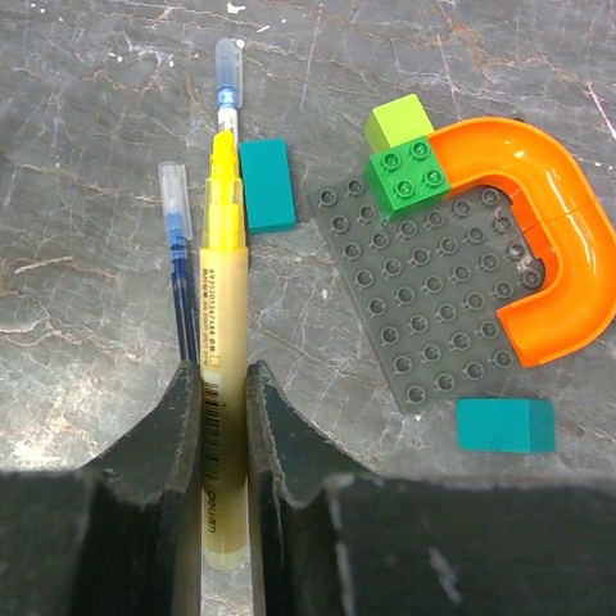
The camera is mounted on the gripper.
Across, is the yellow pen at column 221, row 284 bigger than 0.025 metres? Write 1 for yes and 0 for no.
0
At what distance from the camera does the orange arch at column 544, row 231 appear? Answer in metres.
0.271 metres
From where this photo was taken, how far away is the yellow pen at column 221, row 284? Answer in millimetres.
122 millimetres
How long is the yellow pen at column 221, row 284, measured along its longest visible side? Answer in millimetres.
102 millimetres
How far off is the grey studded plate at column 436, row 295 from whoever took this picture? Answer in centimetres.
28.6 centimetres
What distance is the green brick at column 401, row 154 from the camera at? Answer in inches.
11.0 inches
